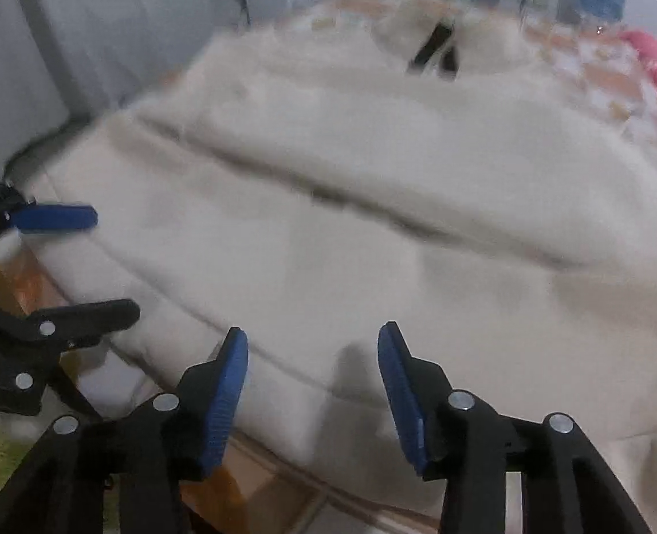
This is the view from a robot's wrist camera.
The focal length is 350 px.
<question>Which is nearest the camera out of the point at x=554, y=67 and the point at x=523, y=267?</question>
<answer>the point at x=523, y=267</answer>
<question>From where this photo was taken, how far away is the point at x=375, y=36?</question>
<answer>approximately 12.7 inches</answer>
<question>Would you say the point at x=191, y=250 sits under 3.8 inches away from the camera?</question>
<answer>nope</answer>
<question>Which is closer: the point at x=373, y=254, the point at x=43, y=144?</question>
<answer>the point at x=373, y=254</answer>
<question>Give an estimate of the distance between the point at x=523, y=267 and the point at x=191, y=250.</question>
<answer>approximately 7.1 inches</answer>
